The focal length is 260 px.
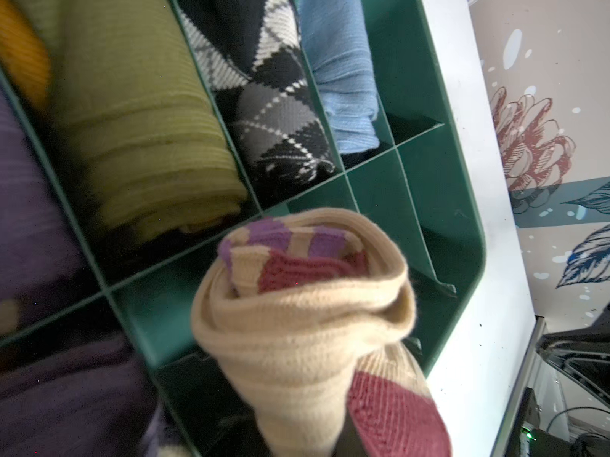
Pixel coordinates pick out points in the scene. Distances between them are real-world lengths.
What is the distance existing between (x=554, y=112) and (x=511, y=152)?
3.74 inches

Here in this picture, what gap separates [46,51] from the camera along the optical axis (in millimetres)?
77

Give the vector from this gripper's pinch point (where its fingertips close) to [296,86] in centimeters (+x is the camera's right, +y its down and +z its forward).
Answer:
(-0.1, -10.4, 1.0)

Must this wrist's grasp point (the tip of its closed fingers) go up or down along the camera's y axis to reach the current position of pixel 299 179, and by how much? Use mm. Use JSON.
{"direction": "up", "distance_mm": 71}

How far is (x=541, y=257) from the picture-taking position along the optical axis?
0.608 m

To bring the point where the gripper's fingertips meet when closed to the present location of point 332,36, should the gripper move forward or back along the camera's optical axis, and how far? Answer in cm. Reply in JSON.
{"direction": "forward", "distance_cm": 4.7}

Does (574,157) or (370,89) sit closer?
(370,89)

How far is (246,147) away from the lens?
0.109 metres

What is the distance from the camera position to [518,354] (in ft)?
1.663

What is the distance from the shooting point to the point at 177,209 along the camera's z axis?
0.086m

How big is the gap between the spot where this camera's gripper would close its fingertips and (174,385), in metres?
0.047

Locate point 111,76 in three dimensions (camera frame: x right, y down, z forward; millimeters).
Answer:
(-58, -42, 74)

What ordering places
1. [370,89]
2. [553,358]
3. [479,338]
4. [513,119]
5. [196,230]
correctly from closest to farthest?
[196,230] → [370,89] → [553,358] → [479,338] → [513,119]

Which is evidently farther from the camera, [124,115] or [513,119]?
[513,119]

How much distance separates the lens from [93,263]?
0.074 meters

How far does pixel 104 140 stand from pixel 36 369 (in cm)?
5.8

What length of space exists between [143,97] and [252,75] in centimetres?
4.6

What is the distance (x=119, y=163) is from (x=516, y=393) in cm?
65.9

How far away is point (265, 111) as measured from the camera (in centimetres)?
10.4

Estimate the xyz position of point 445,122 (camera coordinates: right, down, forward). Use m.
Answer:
(0.112, -0.080, 0.207)

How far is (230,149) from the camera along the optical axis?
100 mm

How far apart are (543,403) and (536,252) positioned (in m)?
0.302

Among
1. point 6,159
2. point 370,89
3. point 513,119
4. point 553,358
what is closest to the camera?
point 6,159

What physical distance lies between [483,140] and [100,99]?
1.965 ft

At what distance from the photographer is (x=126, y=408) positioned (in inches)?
2.77

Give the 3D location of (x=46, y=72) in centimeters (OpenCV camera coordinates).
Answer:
(-8.1, -4.6, 7.8)

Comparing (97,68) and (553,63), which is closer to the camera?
(97,68)
